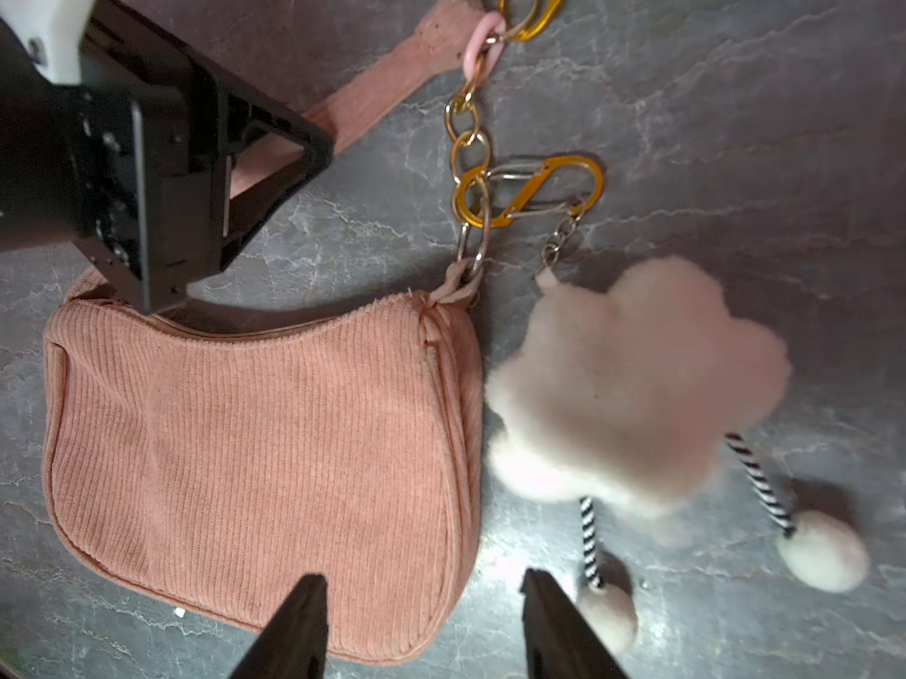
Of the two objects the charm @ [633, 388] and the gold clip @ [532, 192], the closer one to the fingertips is the charm.
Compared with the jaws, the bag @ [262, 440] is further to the left in the image.
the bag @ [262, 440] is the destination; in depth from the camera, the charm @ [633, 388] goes farther
